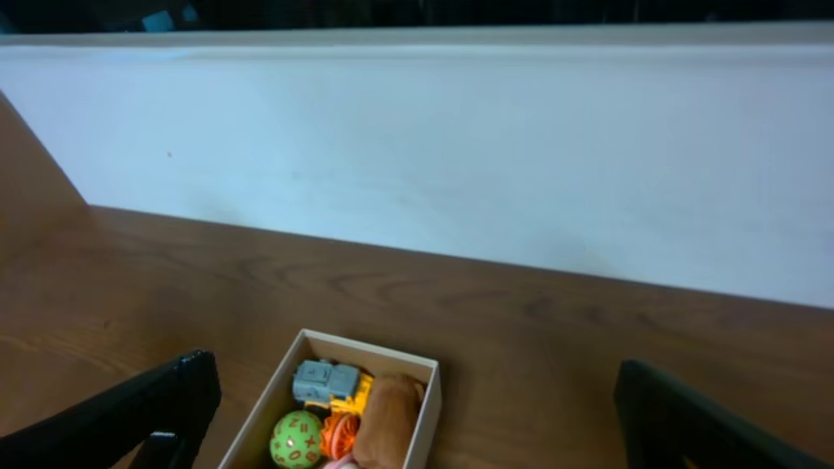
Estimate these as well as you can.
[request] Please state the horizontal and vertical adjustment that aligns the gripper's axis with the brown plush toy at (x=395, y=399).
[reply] left: 2.2 centimeters, down: 30.5 centimeters
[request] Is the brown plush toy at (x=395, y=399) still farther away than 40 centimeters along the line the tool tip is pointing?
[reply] no
